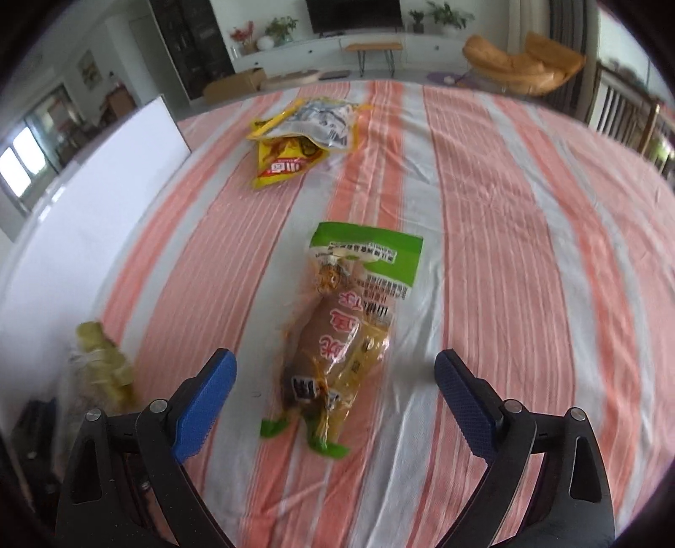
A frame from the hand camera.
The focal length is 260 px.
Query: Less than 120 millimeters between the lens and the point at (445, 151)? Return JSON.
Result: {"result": false}
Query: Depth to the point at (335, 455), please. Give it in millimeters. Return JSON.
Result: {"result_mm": 95}
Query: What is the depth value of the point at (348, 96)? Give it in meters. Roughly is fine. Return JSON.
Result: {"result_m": 0.29}
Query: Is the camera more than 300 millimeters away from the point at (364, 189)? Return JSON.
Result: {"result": false}
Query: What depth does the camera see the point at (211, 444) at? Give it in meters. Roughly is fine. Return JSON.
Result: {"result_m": 0.11}
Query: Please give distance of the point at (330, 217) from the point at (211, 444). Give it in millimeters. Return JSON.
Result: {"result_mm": 159}
